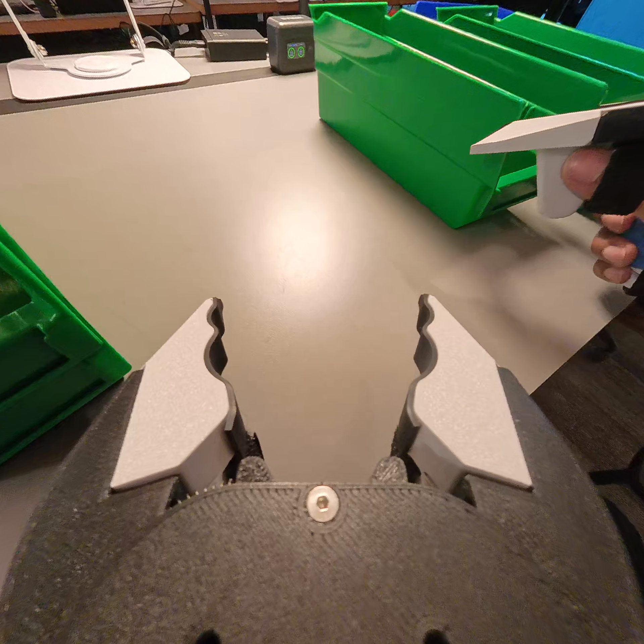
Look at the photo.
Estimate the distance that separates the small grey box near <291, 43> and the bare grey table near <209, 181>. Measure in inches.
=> About 13.5 inches, straight-line.
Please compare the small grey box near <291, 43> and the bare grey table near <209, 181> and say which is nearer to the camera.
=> It looks like the bare grey table is nearer.
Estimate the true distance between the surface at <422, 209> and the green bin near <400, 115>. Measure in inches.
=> ~3.4 inches
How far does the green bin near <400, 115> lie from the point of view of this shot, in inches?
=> It's about 10.0 inches away.
